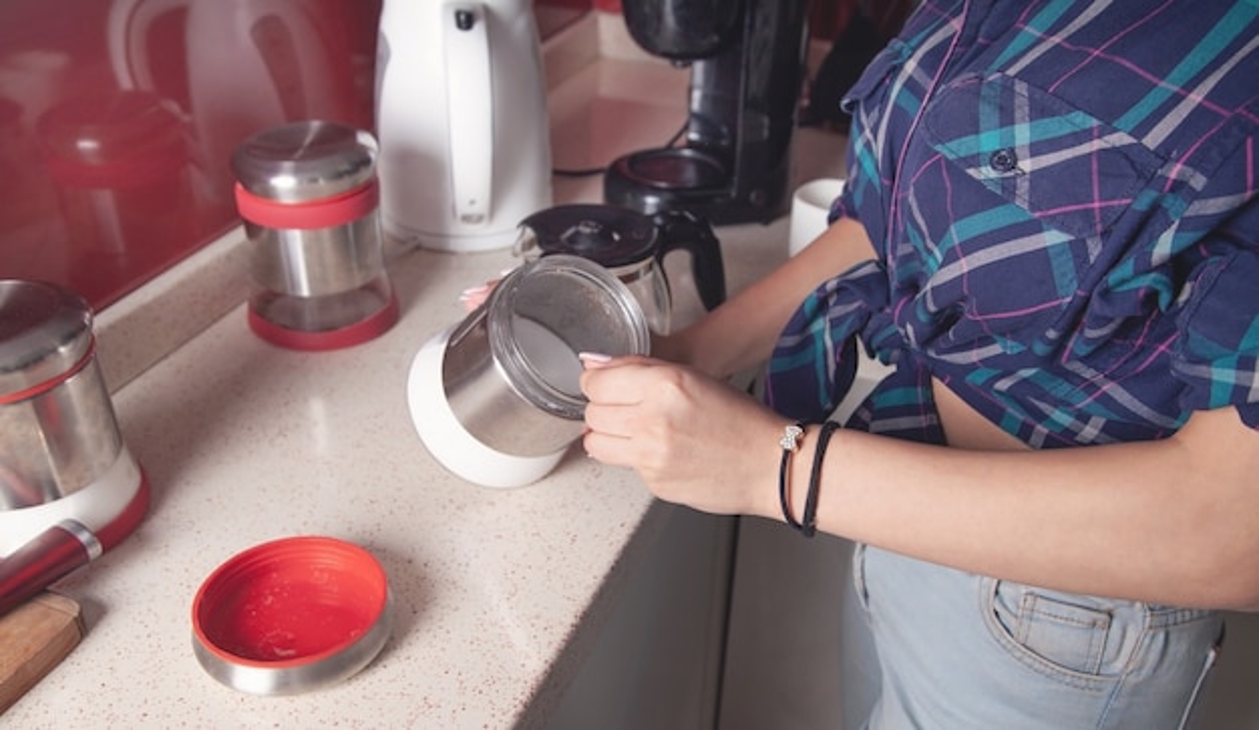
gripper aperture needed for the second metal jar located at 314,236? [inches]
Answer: around 3.4 inches
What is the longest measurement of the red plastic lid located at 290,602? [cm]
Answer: around 10.9 centimetres
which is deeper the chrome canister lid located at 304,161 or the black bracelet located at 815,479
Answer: the chrome canister lid
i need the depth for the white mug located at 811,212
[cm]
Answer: around 130.6 centimetres
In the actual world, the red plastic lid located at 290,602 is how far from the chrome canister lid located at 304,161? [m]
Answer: around 0.309 metres
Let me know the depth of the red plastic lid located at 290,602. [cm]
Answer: around 98.1 centimetres
